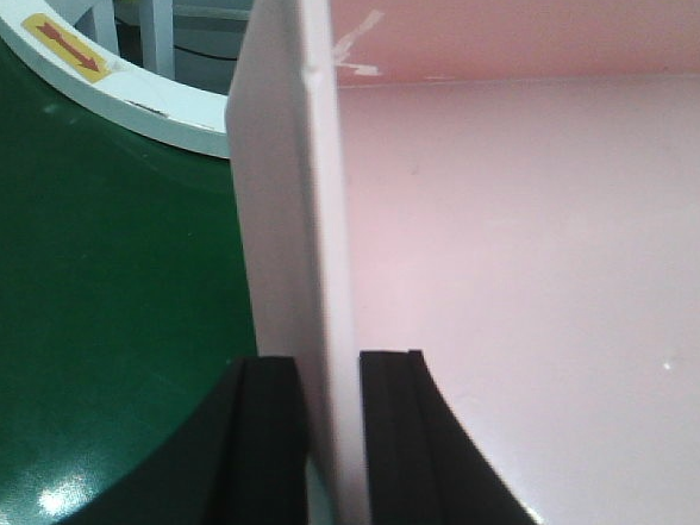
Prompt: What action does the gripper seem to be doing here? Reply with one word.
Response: Grasping

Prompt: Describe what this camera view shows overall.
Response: Two dark gripper fingers reach in from the bottom, on either side of the wall of a pale pink, container-like object that fills the right side. To the left is a glossy dark green surface, and at the top left is a curved white rim with a yellow sticker carrying a red arrow.

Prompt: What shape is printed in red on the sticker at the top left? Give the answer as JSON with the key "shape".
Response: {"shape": "arrow"}

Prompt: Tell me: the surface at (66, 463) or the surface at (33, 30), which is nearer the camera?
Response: surface at (66, 463)

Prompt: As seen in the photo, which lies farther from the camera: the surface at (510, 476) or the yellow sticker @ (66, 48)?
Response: yellow sticker @ (66, 48)

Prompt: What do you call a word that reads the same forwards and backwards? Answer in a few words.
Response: A palindrome

